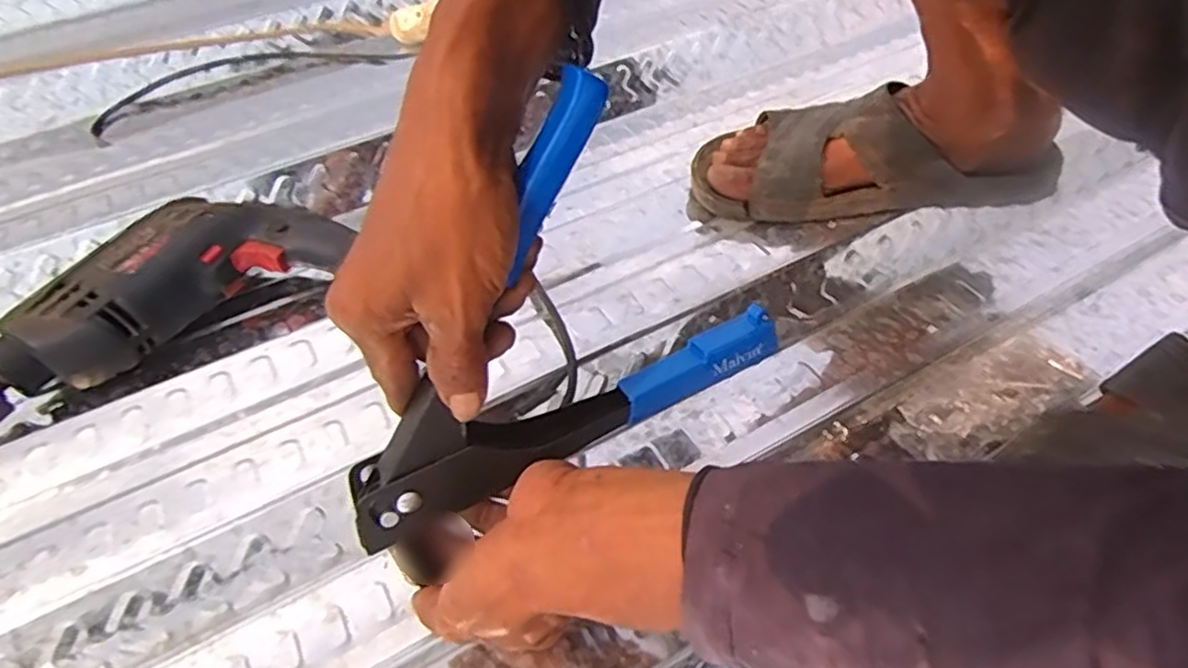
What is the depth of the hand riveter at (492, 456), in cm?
32.4
